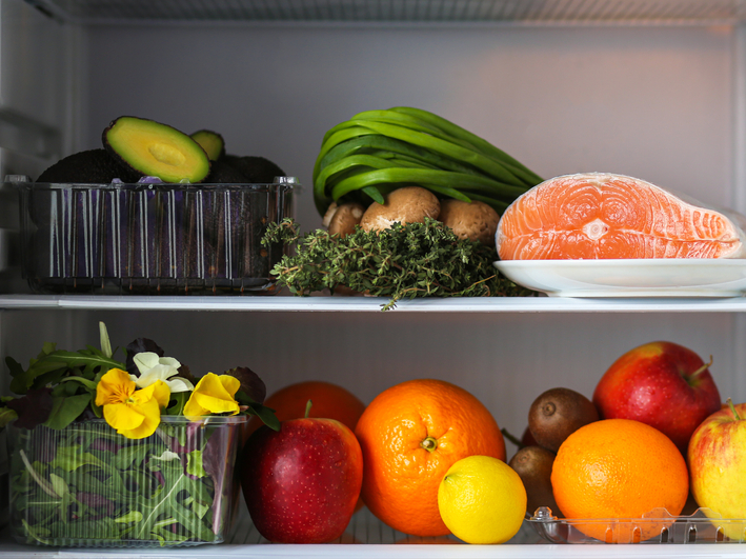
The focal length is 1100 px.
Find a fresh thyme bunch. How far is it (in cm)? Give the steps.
Position in the image: (390, 262)
Opposite edges: (262, 241), (531, 294)
Size in pixels = √((531 - 262)² + (294 - 241)²) = 274 px
Physical size ≈ 16.3 cm
Depth = focal length · physical size / size in pixels = 1100 · 16.3 / 274 = 65.4 cm
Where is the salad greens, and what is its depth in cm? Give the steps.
Position in the image: (122, 445)
Opposite edges: (11, 450), (278, 428)
Size in pixels = √((278 - 11)² + (450 - 428)²) = 268 px
Physical size ≈ 15.7 cm
Depth = focal length · physical size / size in pixels = 1100 · 15.7 / 268 = 64.4 cm
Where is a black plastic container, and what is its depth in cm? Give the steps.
Position in the image: (150, 236)
Opposite edges: (20, 238), (294, 215)
Size in pixels = √((294 - 20)² + (238 - 215)²) = 275 px
Physical size ≈ 16.8 cm
Depth = focal length · physical size / size in pixels = 1100 · 16.8 / 275 = 67.2 cm
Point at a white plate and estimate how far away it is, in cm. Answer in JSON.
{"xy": [646, 276], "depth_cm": 64.6}
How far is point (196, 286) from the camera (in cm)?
68.1
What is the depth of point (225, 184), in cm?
67.7
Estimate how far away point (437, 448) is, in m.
0.674
